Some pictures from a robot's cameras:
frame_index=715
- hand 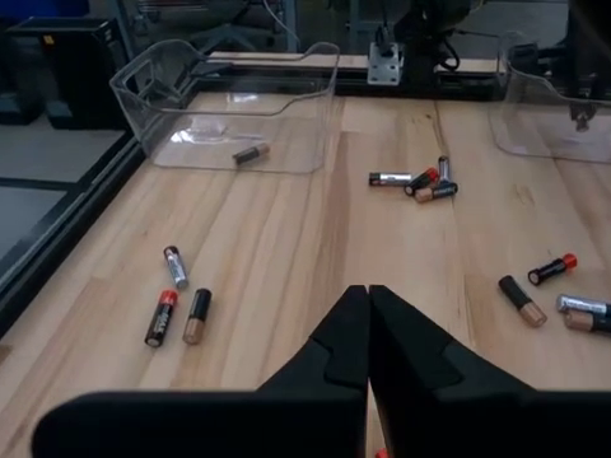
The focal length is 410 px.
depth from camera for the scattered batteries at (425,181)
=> The scattered batteries at (425,181) are at a depth of 0.466 meters.
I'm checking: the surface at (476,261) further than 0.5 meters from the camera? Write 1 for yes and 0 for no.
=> 0
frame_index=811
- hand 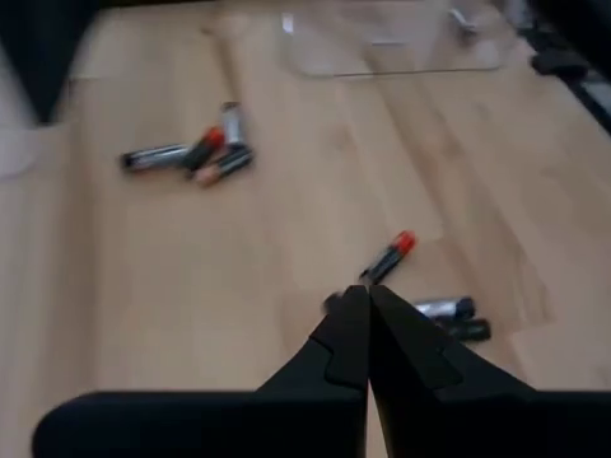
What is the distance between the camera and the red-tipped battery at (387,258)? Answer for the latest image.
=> The camera sees the red-tipped battery at (387,258) at a depth of 0.277 meters.
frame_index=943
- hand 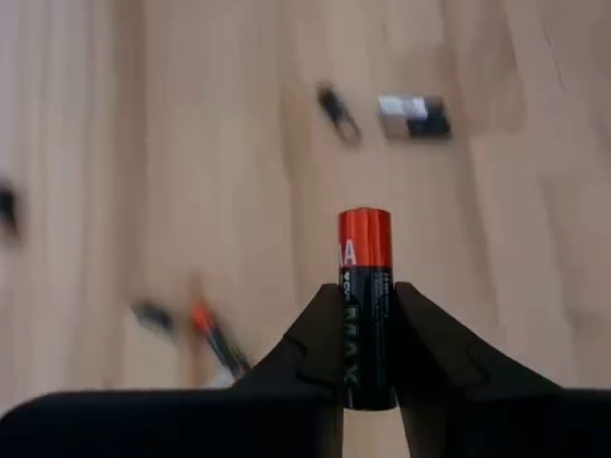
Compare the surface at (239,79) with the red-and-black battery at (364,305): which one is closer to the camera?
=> Comparing the surface at (239,79) and the red-and-black battery at (364,305), the smaller distance from the camera belongs to the red-and-black battery at (364,305).
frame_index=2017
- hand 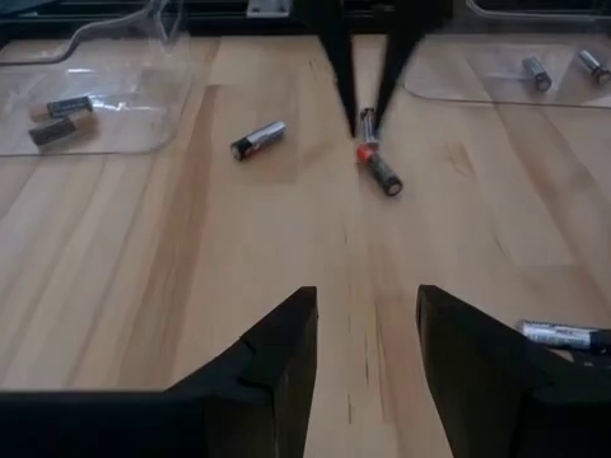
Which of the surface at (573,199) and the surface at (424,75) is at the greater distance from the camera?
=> Comparing the surface at (424,75) and the surface at (573,199), the more distant object is the surface at (424,75).
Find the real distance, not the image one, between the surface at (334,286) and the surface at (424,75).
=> Going straight from the surface at (334,286) to the surface at (424,75) covers 0.278 meters.
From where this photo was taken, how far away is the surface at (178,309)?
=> The camera is separated from the surface at (178,309) by 0.241 meters.
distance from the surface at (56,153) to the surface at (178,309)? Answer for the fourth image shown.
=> The distance of the surface at (56,153) from the surface at (178,309) is about 0.196 meters.
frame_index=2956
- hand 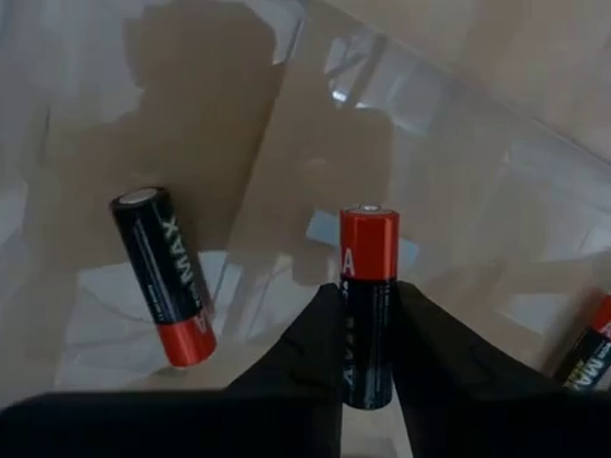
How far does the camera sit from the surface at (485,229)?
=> Measured from the camera, the surface at (485,229) is 0.138 meters away.
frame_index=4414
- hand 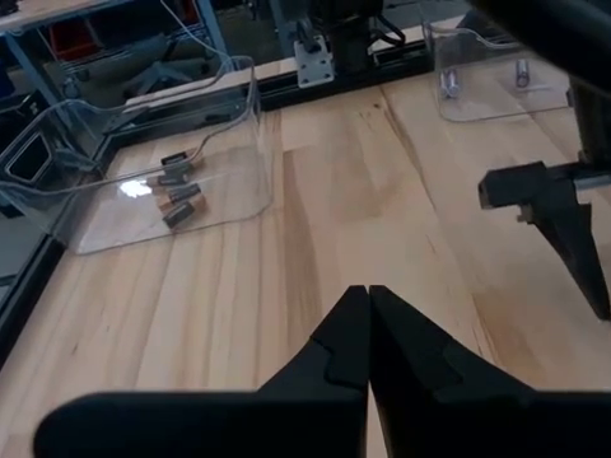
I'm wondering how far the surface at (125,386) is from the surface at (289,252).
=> Straight-line distance, the surface at (289,252) to the surface at (125,386): 0.164 meters.
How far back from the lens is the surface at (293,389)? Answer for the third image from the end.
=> In camera coordinates, the surface at (293,389) has a depth of 0.072 meters.
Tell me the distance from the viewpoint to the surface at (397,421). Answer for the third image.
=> The camera's distance to the surface at (397,421) comes out to 0.275 meters.
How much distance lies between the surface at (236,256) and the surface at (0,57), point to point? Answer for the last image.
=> Measured in 3D, the distance from the surface at (236,256) to the surface at (0,57) is 3.538 meters.
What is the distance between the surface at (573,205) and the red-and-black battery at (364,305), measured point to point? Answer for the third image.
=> The surface at (573,205) and the red-and-black battery at (364,305) sit about 0.266 meters from each other.
